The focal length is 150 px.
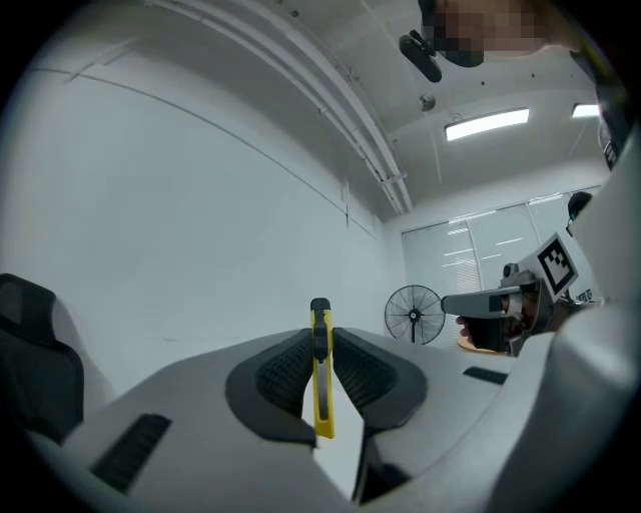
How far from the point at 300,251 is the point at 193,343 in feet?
2.428

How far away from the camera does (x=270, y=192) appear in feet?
2.808

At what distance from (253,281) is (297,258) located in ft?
1.061

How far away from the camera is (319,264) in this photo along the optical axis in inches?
42.82

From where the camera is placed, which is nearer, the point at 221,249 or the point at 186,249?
the point at 186,249

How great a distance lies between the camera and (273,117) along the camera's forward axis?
977 millimetres

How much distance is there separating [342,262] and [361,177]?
1.662 metres

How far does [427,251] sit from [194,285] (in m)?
2.640

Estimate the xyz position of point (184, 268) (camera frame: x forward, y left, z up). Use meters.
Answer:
(0.470, 0.525, -0.047)

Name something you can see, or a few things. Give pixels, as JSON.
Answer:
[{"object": "knife", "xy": [321, 373]}]

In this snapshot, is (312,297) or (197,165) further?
(312,297)

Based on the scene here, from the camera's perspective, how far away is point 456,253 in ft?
5.785

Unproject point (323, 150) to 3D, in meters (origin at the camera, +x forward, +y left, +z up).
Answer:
(1.480, -0.029, 1.169)

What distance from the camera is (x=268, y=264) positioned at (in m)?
0.774

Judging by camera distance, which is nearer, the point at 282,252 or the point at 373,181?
the point at 282,252

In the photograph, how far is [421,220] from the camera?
217.9cm

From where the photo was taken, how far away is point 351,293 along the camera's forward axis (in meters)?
1.333

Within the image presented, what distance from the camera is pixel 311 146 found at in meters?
1.329
